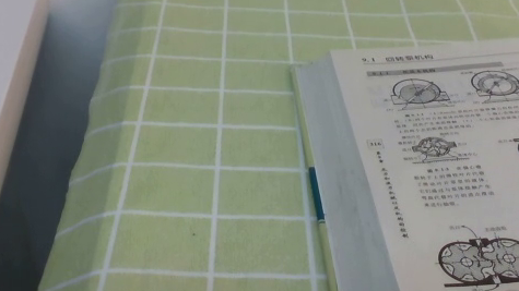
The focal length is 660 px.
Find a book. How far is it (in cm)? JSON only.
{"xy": [474, 167], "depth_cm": 36.0}
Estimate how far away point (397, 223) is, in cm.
32.5
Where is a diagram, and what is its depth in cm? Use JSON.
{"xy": [412, 93], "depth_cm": 42.1}
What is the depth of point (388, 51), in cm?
46.4
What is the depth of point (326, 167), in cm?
37.9
